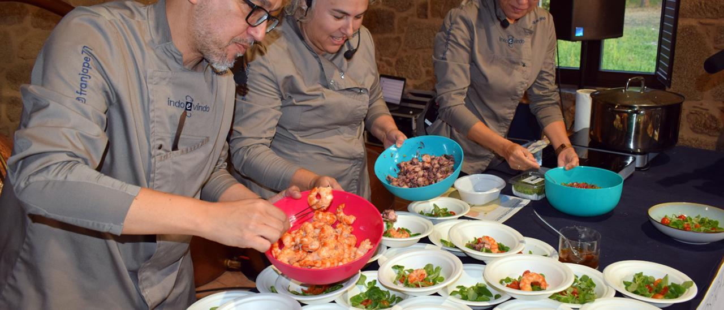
[INFO] distance camera to the white paper on table: 2.32 m.
[INFO] d(the white paper on table at column 493, row 207, the blue bowl at column 416, row 150): 0.27 m.
[INFO] measured distance the pink bowl at column 361, row 231 to the rolled-up sleeve at column 71, row 129: 0.69 m.
